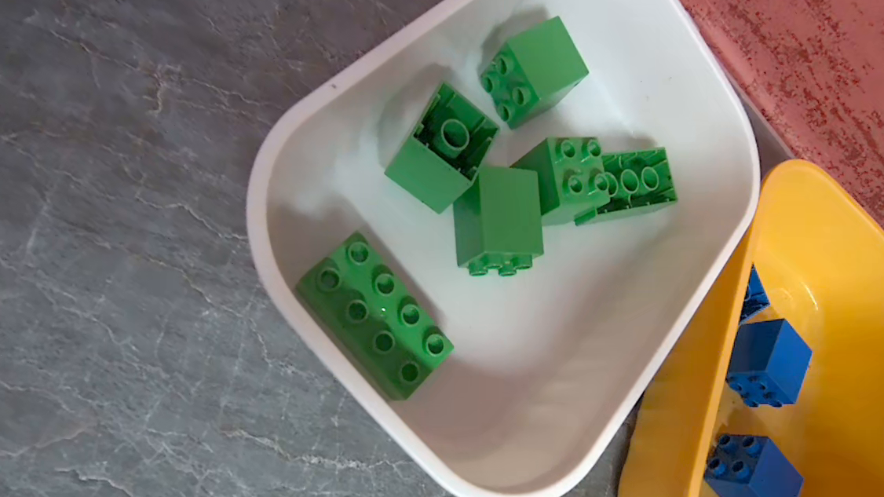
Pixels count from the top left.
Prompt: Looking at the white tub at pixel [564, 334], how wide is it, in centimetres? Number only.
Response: 16.3

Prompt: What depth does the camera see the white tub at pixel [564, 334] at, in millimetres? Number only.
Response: 286

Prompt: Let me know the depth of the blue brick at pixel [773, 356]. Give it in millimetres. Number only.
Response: 316

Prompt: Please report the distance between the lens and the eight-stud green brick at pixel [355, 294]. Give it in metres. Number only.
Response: 0.219

